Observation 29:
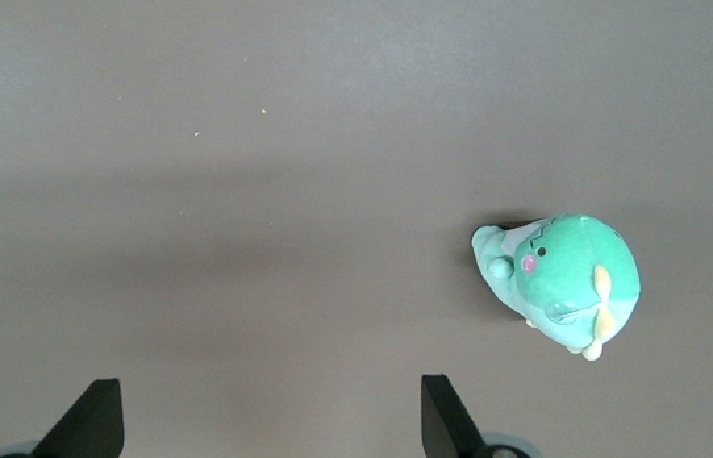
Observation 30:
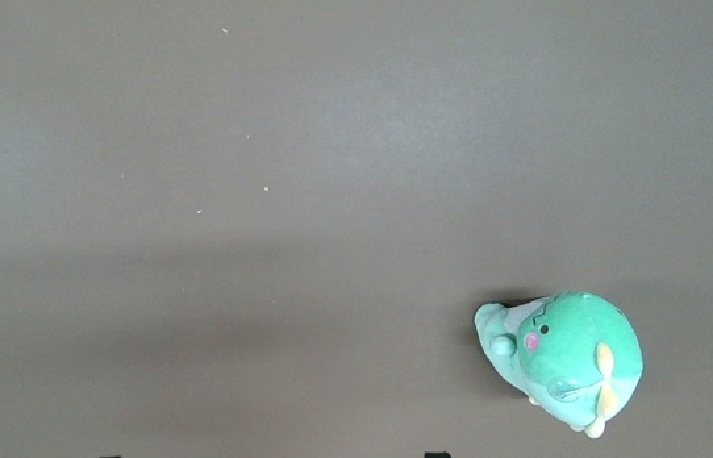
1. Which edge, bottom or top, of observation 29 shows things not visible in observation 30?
Bottom
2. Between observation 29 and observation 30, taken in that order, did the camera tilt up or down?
Up
